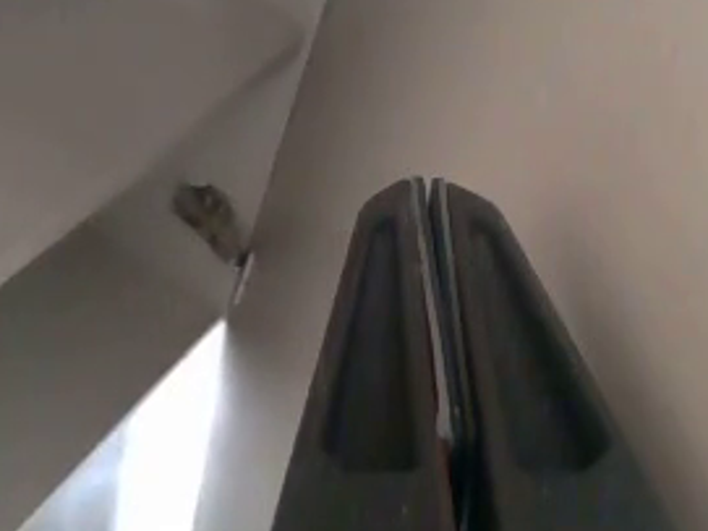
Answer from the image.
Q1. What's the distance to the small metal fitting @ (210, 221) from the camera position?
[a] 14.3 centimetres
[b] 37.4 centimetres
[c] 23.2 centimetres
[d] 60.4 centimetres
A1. [d] 60.4 centimetres

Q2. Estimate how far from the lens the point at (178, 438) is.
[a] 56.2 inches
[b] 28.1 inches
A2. [b] 28.1 inches

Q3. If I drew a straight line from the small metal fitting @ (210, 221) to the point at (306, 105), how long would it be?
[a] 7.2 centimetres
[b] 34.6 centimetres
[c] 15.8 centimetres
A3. [c] 15.8 centimetres

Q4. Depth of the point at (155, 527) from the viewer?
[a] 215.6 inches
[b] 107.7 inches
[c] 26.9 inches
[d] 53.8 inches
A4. [c] 26.9 inches

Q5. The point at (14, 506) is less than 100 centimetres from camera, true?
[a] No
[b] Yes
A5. [b] Yes

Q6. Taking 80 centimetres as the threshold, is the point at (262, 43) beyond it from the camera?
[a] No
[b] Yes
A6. [a] No

